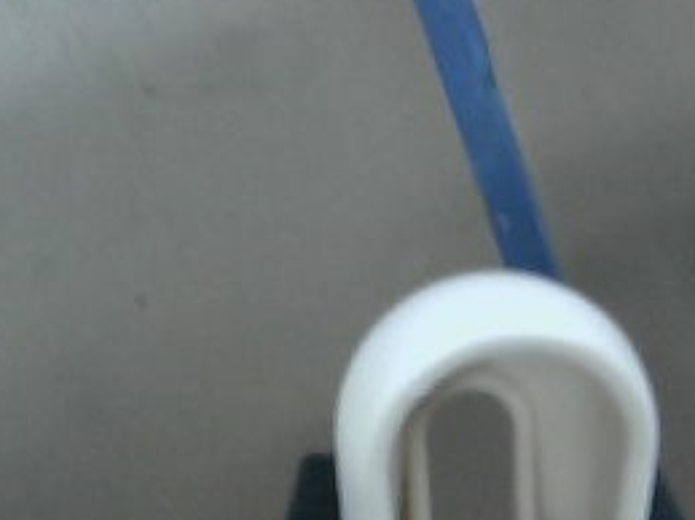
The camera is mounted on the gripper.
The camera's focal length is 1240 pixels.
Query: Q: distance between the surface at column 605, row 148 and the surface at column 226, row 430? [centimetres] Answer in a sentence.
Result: The distance from the surface at column 605, row 148 to the surface at column 226, row 430 is 9.0 cm.
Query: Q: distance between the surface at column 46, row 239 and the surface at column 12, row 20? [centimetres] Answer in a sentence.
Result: The distance from the surface at column 46, row 239 to the surface at column 12, row 20 is 4.1 cm.
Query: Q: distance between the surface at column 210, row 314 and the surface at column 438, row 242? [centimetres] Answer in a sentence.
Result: The distance from the surface at column 210, row 314 to the surface at column 438, row 242 is 4.6 cm.
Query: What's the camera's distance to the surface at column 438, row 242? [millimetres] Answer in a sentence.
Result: From the lens, the surface at column 438, row 242 is about 235 mm away.
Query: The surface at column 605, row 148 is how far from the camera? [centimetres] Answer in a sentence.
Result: Measured from the camera, the surface at column 605, row 148 is 23.2 cm away.
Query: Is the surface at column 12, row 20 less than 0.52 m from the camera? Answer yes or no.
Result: yes
